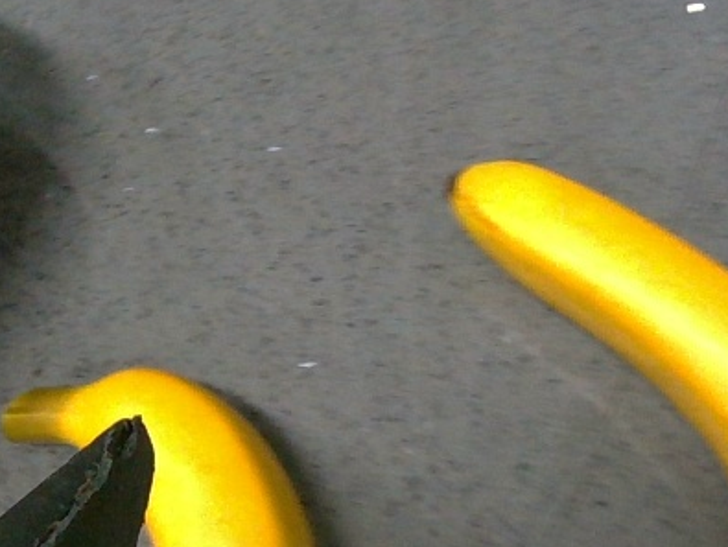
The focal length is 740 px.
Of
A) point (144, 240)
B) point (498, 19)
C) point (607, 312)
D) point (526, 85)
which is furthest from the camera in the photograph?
point (498, 19)

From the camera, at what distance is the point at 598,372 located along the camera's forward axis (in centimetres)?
23.7

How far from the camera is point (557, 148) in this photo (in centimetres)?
28.8

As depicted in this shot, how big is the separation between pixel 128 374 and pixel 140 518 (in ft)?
0.413

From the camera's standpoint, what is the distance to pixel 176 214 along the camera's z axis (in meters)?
0.286

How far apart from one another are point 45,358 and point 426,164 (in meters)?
0.158

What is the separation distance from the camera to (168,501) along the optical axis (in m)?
0.188

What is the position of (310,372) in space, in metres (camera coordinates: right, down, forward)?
(-0.018, 0.033, 0.246)

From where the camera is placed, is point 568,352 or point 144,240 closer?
point 568,352

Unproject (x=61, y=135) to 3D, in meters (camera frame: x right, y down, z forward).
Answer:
(-0.130, -0.059, 0.314)

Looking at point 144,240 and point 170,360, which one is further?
point 144,240

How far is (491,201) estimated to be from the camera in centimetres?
23.7

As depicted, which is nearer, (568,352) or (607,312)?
(607,312)

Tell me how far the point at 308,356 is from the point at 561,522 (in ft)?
0.312

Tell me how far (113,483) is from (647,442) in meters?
0.180

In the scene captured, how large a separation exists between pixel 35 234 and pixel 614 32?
0.258 m

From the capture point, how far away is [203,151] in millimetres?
302

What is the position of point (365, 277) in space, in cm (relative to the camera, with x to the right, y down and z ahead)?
(0.1, 0.1, 26.4)

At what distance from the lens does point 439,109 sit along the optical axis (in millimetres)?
304

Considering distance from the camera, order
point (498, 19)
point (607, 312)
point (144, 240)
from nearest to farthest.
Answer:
point (607, 312)
point (144, 240)
point (498, 19)

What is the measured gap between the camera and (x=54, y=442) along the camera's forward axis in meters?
0.229

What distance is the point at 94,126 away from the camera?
1.033 feet

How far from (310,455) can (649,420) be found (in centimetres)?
10.6
